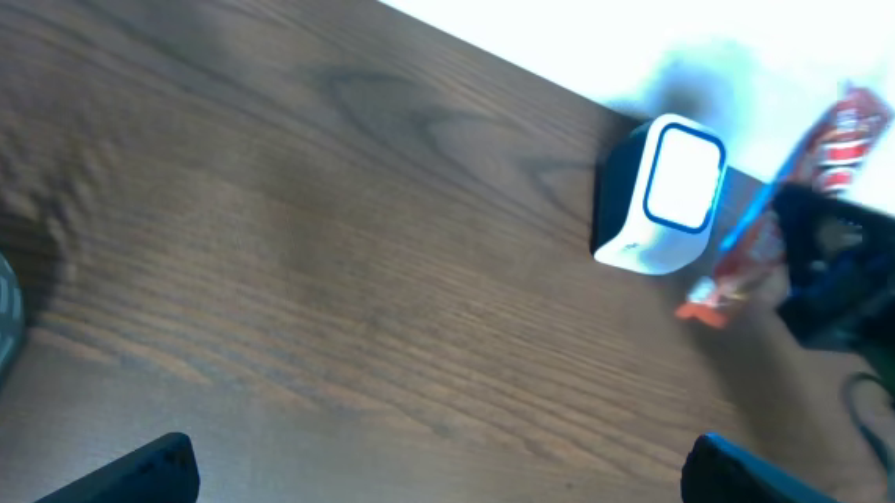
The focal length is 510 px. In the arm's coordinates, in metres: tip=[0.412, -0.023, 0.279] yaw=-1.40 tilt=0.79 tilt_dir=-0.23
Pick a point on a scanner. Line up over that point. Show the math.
Scanner: at (659, 198)
Spot straight below the gripper: (283, 426)
Gap right in the picture ≈ 0.282 m
Gap up in the picture ≈ 0.189 m
Picture right, in the arm's axes = (cos(yaw), sin(yaw)) = (cos(-1.40), sin(-1.40)) = (0.170, -0.985)
Picture up, in the arm's axes = (-sin(yaw), cos(yaw)) = (0.985, 0.170)
Move = gap right · picture right + gap up · picture up = 0.282 · (0.170, -0.985) + 0.189 · (0.985, 0.170) = (0.234, -0.246) m
Target = tip + move = (0.412, -0.023) + (0.234, -0.246) = (0.646, -0.269) m
Length of the move = √(0.234² + (-0.246)²) = 0.340 m
Lined up already (within 0.02 m)? 0.340 ≥ 0.02, so no
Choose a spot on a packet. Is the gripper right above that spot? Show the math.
Packet: at (745, 264)
Spot straight below the gripper: (283, 426)
Gap right in the picture ≈ 0.283 m
Gap up in the picture ≈ 0.112 m
Picture right, in the arm's axes = (cos(yaw), sin(yaw)) = (cos(-1.40), sin(-1.40)) = (0.170, -0.985)
Picture up, in the arm's axes = (-sin(yaw), cos(yaw)) = (0.985, 0.170)
Move = gap right · picture right + gap up · picture up = 0.283 · (0.170, -0.985) + 0.112 · (0.985, 0.170) = (0.158, -0.260) m
Target = tip + move = (0.412, -0.023) + (0.158, -0.260) = (0.570, -0.283) m
Length of the move = √(0.158² + (-0.260)²) = 0.304 m
Lined up (within 0.02 m)? 0.304 ≥ 0.02, so no
